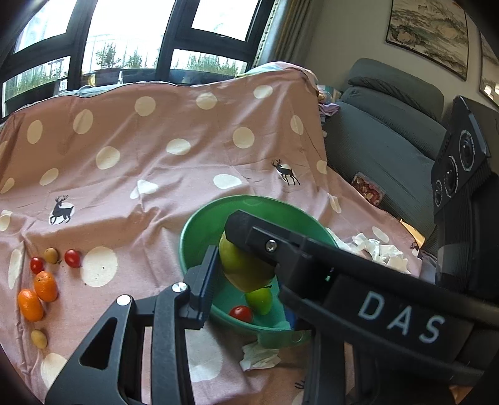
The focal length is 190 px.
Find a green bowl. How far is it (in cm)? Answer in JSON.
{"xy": [203, 230], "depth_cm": 25.5}
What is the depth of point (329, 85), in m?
1.018
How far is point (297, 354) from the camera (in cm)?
17.2
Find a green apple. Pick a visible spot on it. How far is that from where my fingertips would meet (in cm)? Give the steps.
Where the fingertips would meet: at (249, 253), depth ≈ 13.1 cm
Green apple: at (246, 272), depth ≈ 9.8 cm
Forward = object depth - fingertip depth = 9.8 - 13.1 = -3.3 cm
Right of the fingertips ≈ -0.2 cm
Down from the fingertips ≈ 0.2 cm
Total distance = √(forward² + right² + down²) = √((-3.3)² + (-0.2)² + 0.2²) = 3.3 cm
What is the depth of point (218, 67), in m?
1.114
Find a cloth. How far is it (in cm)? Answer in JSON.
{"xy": [106, 176], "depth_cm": 33.8}
